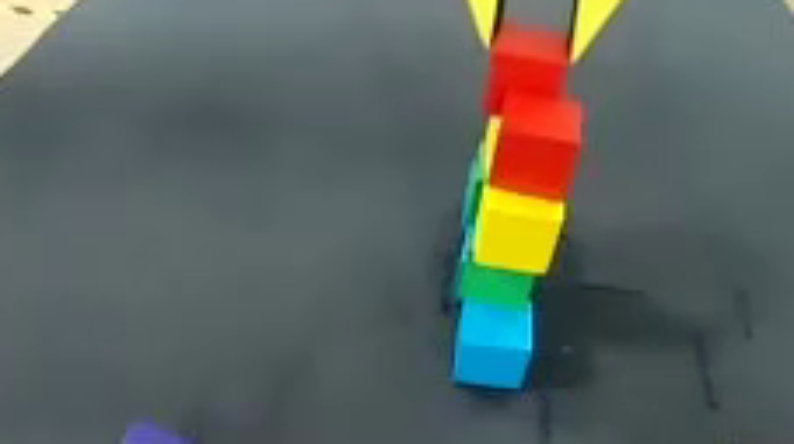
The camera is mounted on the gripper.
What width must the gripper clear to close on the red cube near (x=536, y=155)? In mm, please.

It measures about 31 mm.

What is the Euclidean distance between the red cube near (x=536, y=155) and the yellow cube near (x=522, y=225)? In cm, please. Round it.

Best guess: 3 cm.

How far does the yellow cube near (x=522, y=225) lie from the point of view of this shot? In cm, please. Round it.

Roughly 29 cm.

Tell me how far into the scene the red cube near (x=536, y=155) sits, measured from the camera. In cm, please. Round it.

Depth: 28 cm.

